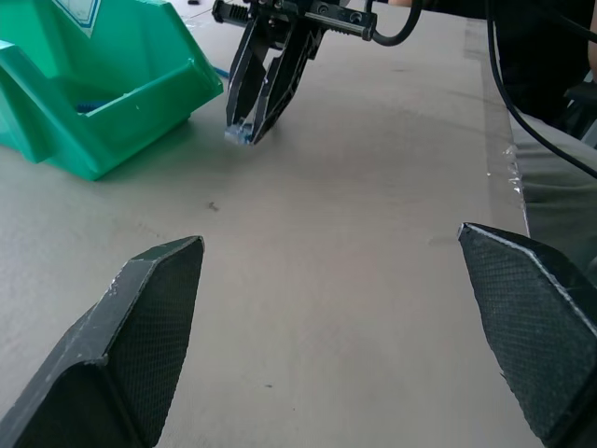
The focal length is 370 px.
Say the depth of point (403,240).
Approx. 0.203 meters
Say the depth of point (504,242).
Approx. 0.079 meters
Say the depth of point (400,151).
Approx. 0.272 meters
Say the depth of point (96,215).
Approx. 0.201 meters
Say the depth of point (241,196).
Approx. 0.220 meters
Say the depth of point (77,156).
Approx. 0.208 meters
